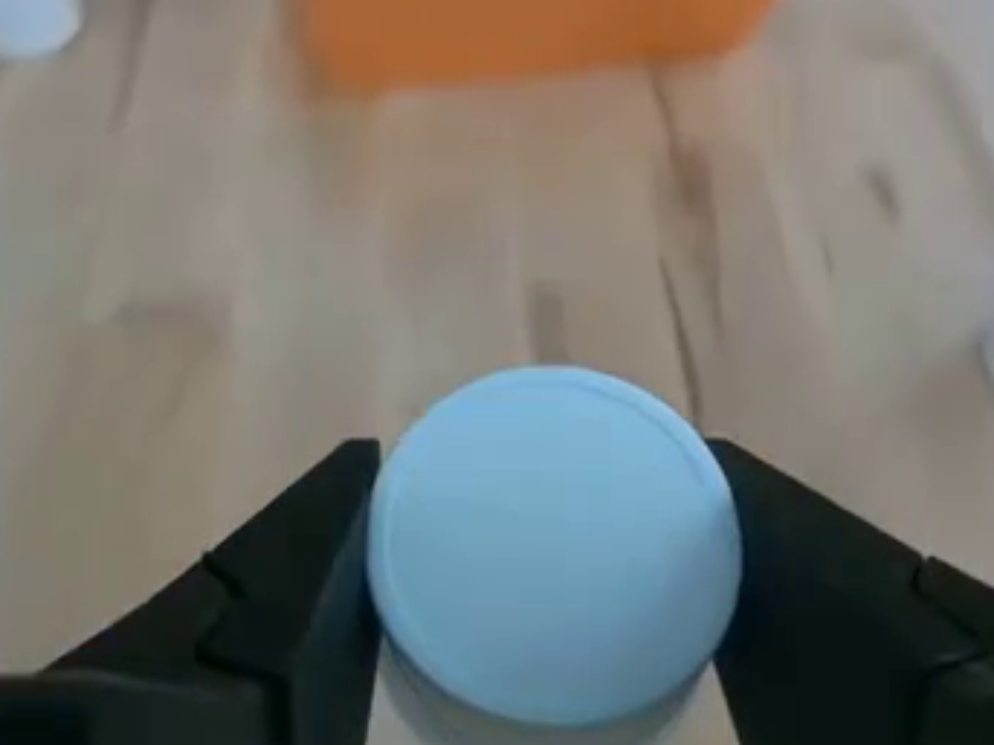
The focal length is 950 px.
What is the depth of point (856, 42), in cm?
37.2
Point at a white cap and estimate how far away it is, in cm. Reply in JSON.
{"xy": [557, 534], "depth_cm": 8.9}
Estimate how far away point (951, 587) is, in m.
0.071
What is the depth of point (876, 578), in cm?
7.2
